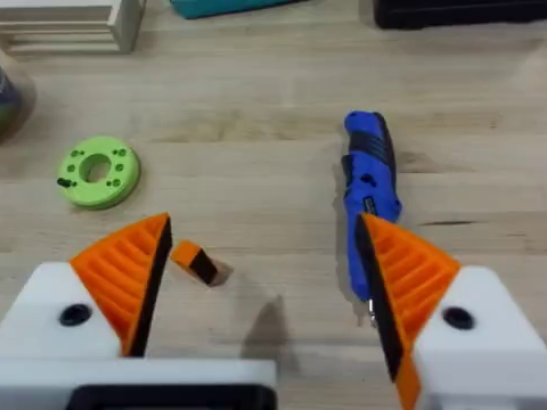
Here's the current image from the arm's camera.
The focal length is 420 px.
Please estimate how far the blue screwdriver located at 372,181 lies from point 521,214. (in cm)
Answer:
15.8 cm
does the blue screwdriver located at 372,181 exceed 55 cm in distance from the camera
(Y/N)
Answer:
N
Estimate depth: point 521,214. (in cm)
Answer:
43.5 cm
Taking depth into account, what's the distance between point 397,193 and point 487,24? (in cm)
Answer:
26.7 cm
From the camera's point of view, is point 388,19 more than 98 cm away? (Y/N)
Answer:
N
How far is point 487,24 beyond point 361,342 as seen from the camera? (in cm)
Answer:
13.6 cm
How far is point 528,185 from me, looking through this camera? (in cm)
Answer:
44.6 cm
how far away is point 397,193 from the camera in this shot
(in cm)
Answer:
45.2 cm
